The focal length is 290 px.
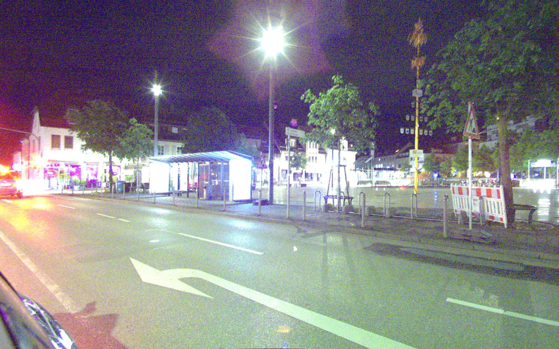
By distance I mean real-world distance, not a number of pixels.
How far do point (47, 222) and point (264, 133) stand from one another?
1857 inches

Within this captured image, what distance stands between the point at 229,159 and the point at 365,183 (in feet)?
89.4

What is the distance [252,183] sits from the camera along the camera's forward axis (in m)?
15.5

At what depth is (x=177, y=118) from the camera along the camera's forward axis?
147 ft

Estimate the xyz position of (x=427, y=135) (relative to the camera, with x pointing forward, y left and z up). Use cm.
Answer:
(2336, -1222, 300)

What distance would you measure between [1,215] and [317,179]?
5533cm

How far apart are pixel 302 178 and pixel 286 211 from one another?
50254 mm

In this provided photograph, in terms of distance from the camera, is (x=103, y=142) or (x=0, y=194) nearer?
(x=0, y=194)

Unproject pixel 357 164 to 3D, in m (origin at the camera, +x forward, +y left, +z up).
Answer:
(47.25, -13.37, 1.41)

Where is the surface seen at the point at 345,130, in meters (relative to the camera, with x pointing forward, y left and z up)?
(11.91, -2.86, 1.74)

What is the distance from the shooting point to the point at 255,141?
2003 inches

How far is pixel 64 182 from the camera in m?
33.3

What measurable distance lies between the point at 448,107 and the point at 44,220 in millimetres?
13760

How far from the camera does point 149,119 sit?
134 feet

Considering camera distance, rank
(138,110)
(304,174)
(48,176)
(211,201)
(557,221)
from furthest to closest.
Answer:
1. (304,174)
2. (138,110)
3. (48,176)
4. (211,201)
5. (557,221)

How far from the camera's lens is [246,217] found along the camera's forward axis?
10.2 m

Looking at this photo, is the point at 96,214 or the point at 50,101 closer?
the point at 96,214

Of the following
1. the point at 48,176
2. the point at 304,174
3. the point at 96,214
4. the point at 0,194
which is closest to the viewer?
the point at 96,214

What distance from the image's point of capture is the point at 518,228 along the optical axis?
291 inches

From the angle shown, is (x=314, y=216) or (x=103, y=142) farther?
(x=103, y=142)

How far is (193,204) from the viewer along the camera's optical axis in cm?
1497

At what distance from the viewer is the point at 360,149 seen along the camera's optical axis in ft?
43.0

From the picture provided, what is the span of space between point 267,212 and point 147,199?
1117 cm
